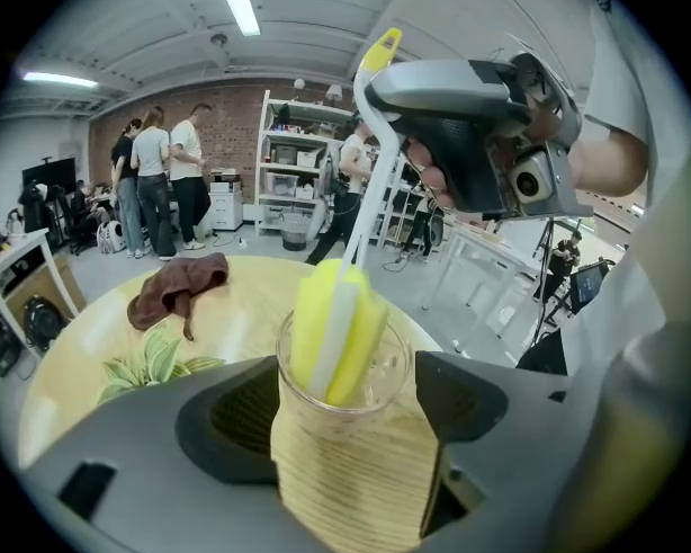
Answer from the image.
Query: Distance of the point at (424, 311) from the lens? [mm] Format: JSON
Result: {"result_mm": 1507}
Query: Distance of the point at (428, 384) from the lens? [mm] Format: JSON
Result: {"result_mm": 73}
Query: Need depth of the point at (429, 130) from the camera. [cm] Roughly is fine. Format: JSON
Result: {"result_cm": 10}
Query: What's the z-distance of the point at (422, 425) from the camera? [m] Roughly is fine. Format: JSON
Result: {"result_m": 0.13}
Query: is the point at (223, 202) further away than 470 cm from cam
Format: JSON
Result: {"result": false}
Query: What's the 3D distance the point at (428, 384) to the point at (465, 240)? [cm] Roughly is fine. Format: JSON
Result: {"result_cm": 136}
